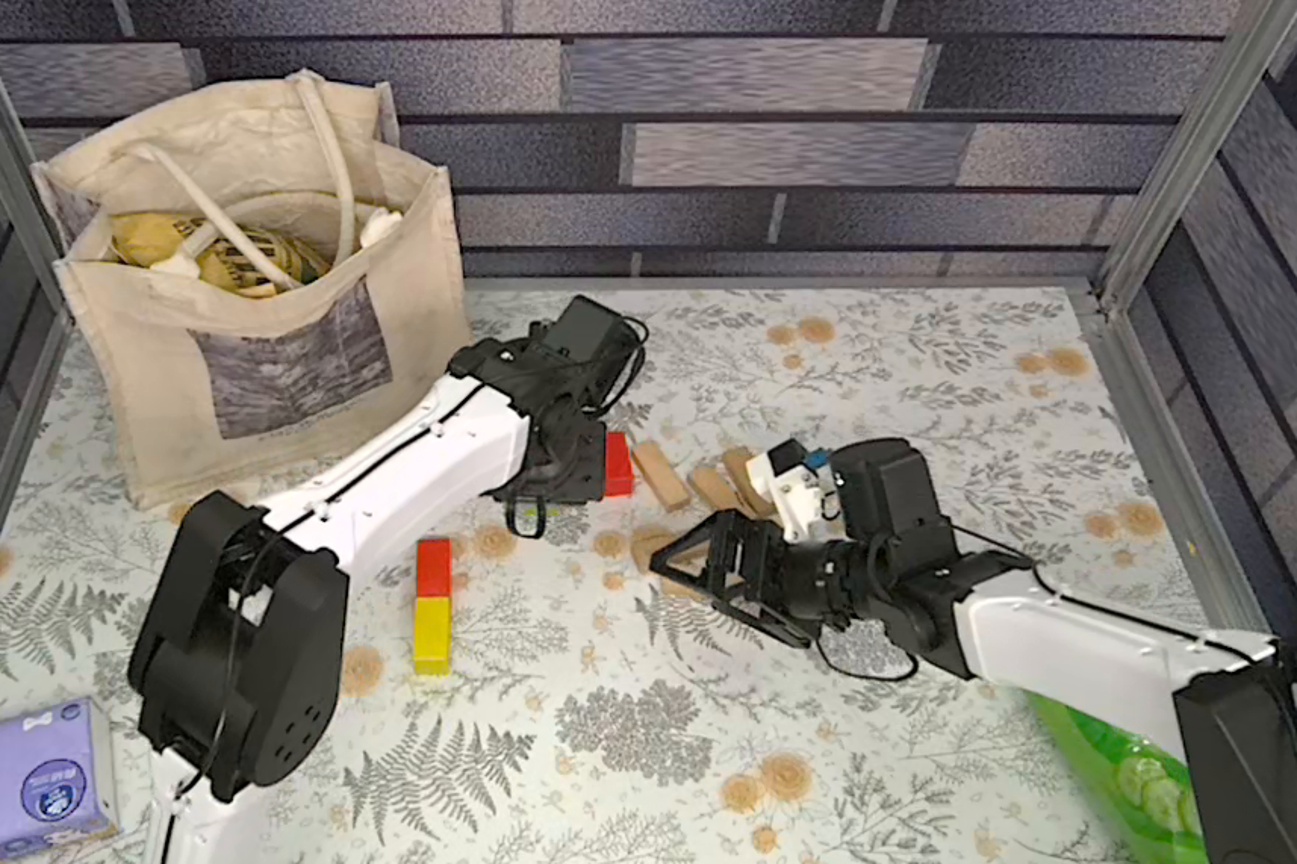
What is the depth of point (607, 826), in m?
0.863
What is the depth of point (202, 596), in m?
0.543
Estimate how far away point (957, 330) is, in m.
1.201
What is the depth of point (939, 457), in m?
1.092
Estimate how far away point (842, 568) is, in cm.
78.5
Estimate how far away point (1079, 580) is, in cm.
100.2
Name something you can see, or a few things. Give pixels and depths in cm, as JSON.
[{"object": "beige canvas tote bag", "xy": [251, 261], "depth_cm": 91.0}, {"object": "purple white small box", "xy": [40, 780], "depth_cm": 82.6}, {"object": "yellow items inside bag", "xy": [135, 239], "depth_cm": 92.3}]
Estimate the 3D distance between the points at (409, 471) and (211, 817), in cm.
20.5
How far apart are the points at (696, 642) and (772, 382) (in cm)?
31.7
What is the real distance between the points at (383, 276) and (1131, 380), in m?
0.836
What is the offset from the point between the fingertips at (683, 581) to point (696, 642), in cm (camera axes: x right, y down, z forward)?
2.0, 6.4, 6.3
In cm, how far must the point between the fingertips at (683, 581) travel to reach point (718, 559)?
10.2
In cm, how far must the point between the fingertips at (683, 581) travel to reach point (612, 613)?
11.2
